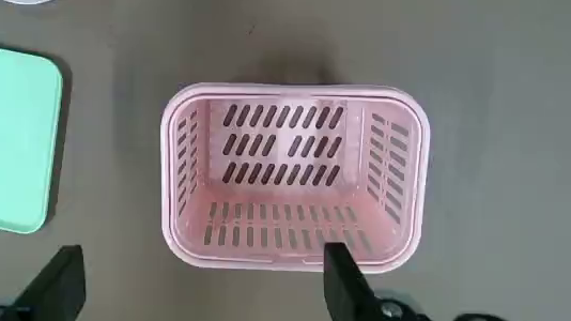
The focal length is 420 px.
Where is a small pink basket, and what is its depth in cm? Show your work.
Pixel: (182, 165)
Opposite edges: (161, 173), (425, 182)
Size in pixels = sqrt((425 - 161)^2 + (182 - 173)^2) = 264 px
Real size ≈ 27.7 cm
Depth = focal length * real size / size in pixels = 420 * 27.7 / 264 = 44.1 cm
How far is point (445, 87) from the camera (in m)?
0.555
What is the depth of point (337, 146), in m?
0.577
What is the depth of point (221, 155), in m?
0.588
